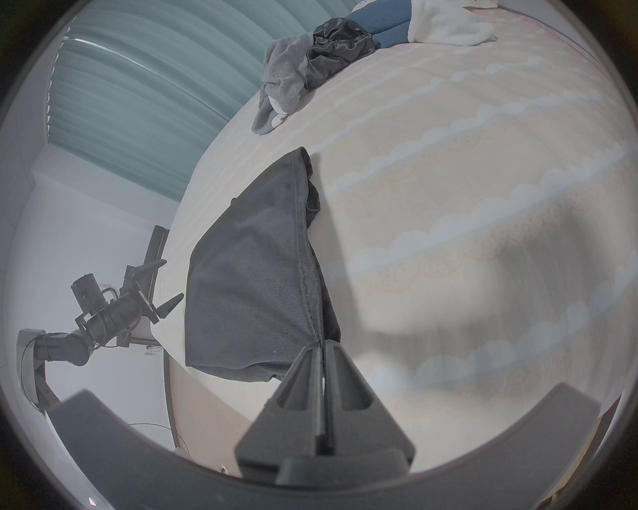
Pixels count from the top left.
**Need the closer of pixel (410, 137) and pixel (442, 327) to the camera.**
pixel (442, 327)

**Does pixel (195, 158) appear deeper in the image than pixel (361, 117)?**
yep

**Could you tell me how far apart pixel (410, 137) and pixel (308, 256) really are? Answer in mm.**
about 132 mm

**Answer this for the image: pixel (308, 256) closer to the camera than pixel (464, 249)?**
nope

